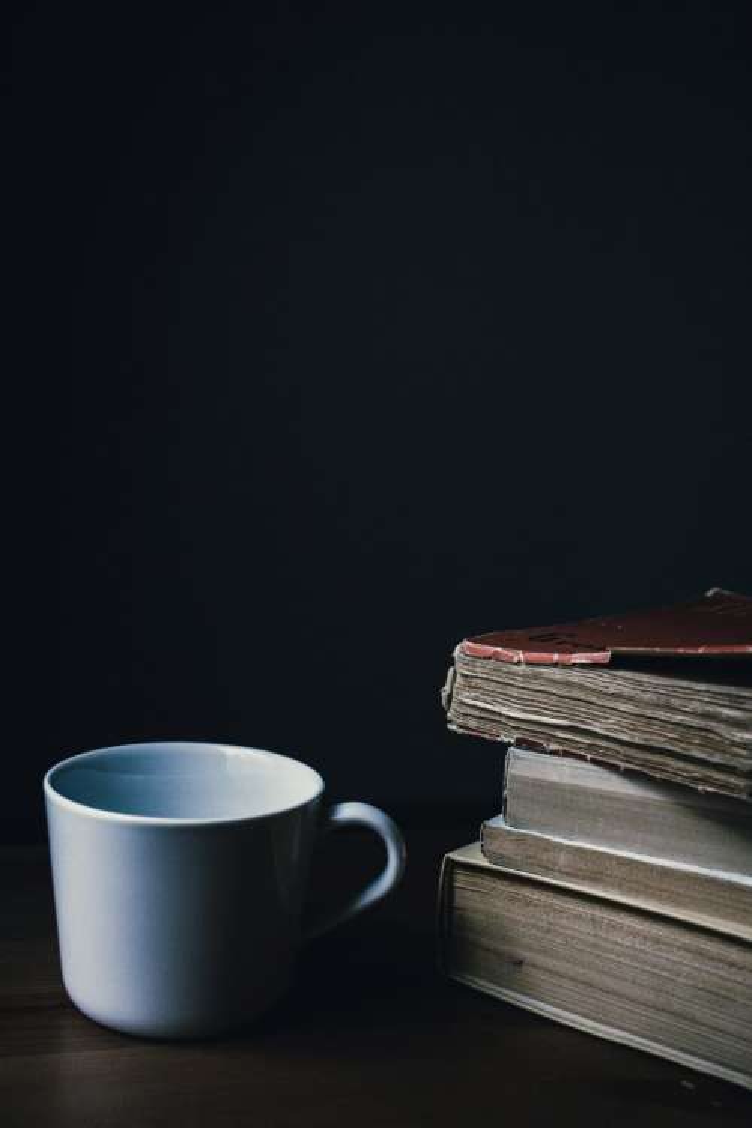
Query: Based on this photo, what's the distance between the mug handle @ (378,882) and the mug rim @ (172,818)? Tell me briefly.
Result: Around 2.8 inches, point to point.
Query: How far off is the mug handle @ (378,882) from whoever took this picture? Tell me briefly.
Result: The depth is 24.2 inches.
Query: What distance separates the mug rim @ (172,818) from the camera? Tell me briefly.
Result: Roughly 23.7 inches.
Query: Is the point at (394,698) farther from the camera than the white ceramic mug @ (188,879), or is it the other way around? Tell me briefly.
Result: Looks like the point at (394,698).
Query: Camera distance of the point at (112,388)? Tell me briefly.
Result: Maybe 30.6 inches.
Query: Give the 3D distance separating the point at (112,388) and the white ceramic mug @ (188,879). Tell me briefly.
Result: Estimated: 11.2 inches.
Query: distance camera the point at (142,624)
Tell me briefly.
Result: It's 31.3 inches away.
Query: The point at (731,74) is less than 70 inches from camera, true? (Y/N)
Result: Y.
